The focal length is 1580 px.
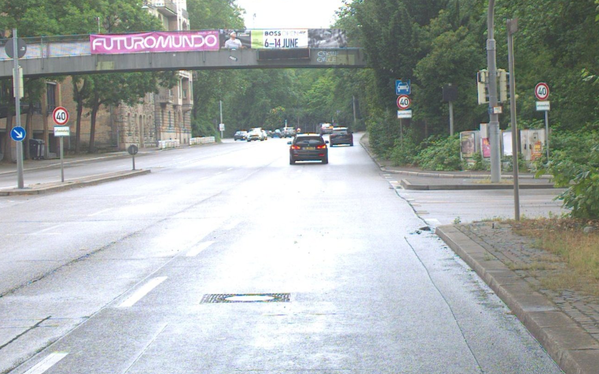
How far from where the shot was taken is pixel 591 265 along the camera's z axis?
51.3ft

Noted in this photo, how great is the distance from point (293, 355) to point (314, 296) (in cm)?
402

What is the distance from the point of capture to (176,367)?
10.5 m

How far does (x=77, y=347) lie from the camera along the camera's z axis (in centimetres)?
1146

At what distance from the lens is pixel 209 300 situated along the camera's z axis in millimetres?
14642

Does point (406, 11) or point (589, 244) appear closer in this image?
point (589, 244)

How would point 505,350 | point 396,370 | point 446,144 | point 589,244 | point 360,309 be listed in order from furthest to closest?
1. point 446,144
2. point 589,244
3. point 360,309
4. point 505,350
5. point 396,370

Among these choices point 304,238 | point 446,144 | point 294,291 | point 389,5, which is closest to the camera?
point 294,291

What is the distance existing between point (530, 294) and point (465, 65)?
4689cm

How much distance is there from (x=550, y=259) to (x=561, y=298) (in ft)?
12.3

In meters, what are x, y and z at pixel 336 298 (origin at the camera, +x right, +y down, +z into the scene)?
(0.35, 1.03, 14.74)

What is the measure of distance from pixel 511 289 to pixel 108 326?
12.5 feet

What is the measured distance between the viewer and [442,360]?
10.7m

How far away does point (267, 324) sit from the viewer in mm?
12795

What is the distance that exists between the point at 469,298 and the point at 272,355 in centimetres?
391

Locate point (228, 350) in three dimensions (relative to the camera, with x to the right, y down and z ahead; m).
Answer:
(-0.49, 1.14, 11.15)

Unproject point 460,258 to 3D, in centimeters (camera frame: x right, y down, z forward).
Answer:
(191, 85, 1879)

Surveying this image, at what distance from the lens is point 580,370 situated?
380 inches

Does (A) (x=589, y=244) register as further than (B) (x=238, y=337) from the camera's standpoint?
Yes

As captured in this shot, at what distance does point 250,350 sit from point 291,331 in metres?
1.17

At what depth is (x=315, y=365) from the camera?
1050cm

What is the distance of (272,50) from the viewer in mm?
74035

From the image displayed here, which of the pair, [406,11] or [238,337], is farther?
[406,11]
